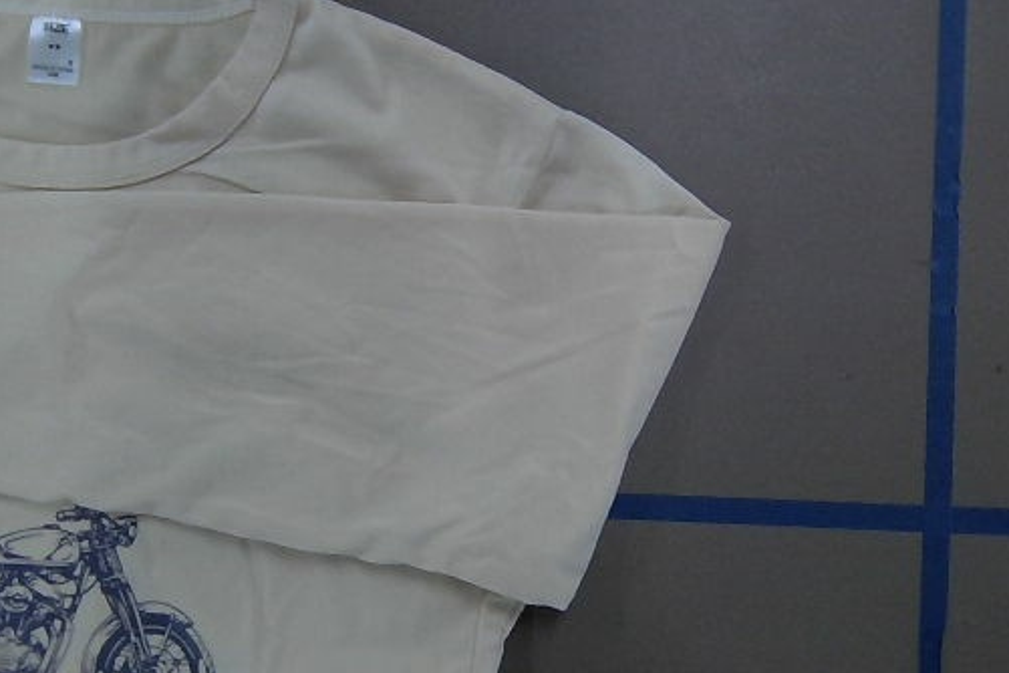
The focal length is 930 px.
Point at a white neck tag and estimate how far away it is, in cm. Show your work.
Pixel: (53, 35)
Endpoints: (53, 83), (56, 16)
Size in the image = sqrt((56 - 53)**2 + (83 - 16)**2) = 67 px
Actual size ~ 2.6 cm
Distance from the camera = focal length * actual size / size in the image = 930 * 2.6 / 67 = 36.1 cm
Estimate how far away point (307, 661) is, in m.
0.353
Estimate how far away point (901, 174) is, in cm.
35.2
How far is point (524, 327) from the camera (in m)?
0.349
